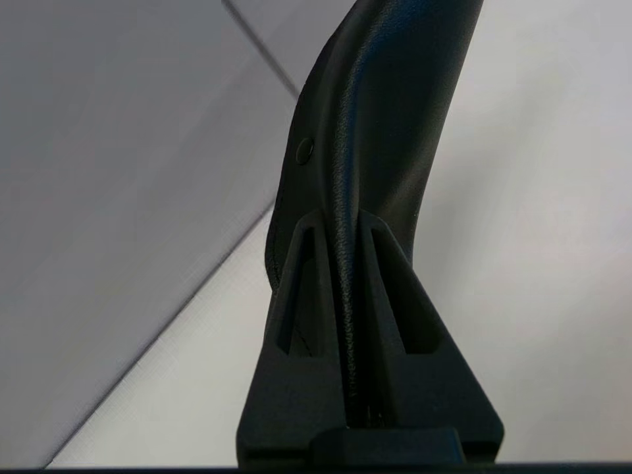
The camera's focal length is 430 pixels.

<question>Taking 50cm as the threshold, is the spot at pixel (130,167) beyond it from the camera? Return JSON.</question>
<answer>{"result": false}</answer>
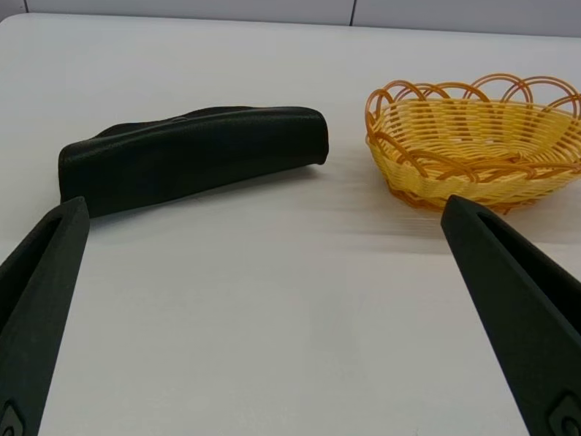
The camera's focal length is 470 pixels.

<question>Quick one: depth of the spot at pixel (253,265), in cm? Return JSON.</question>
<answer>{"result_cm": 27.1}</answer>
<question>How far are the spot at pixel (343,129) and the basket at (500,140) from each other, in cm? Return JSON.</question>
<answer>{"result_cm": 11.8}</answer>
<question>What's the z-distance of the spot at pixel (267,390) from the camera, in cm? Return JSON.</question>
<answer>{"result_cm": 21.1}</answer>
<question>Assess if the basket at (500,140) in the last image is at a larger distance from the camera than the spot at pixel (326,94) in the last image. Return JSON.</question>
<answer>{"result": false}</answer>
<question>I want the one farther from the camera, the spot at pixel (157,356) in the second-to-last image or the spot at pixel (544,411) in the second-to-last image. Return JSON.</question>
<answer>{"result": "spot at pixel (157,356) in the second-to-last image"}</answer>
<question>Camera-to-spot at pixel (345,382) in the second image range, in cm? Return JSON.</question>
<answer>{"result_cm": 22.0}</answer>
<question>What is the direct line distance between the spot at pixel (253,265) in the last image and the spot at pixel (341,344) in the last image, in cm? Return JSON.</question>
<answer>{"result_cm": 6.8}</answer>
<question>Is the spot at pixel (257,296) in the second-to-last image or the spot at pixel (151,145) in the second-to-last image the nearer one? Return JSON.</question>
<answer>{"result": "spot at pixel (151,145) in the second-to-last image"}</answer>
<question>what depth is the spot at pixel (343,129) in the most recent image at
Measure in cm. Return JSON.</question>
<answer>{"result_cm": 40.3}</answer>
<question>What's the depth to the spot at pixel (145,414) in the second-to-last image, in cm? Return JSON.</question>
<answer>{"result_cm": 34.6}</answer>
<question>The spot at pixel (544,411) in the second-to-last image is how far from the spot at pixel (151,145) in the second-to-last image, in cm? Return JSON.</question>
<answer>{"result_cm": 27.1}</answer>
